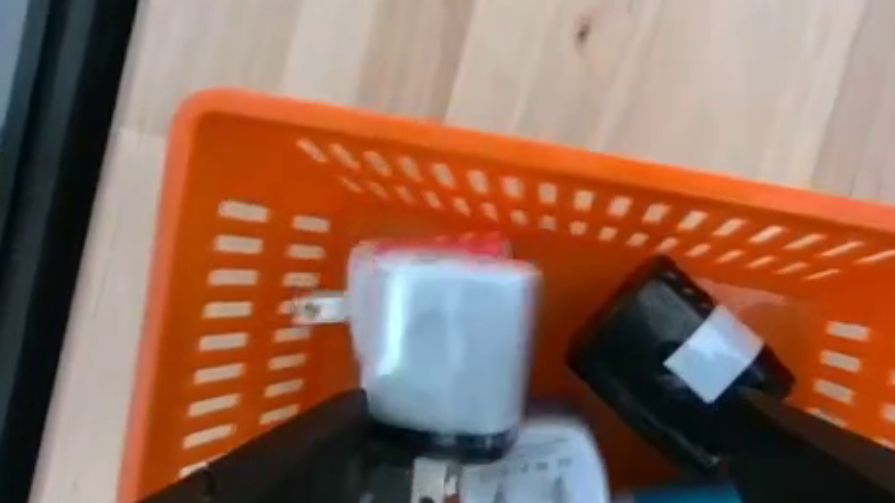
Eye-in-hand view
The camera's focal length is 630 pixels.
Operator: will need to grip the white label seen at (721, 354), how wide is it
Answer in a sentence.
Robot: Edge to edge, the white label seen at (721, 354) spans 1.6 cm.
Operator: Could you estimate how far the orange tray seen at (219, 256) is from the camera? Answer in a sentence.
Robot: The photo places the orange tray seen at (219, 256) at a depth of 12.3 cm.
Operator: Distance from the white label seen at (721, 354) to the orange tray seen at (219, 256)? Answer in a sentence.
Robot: The straight-line distance between the orange tray seen at (219, 256) and the white label seen at (721, 354) is 10.0 cm.
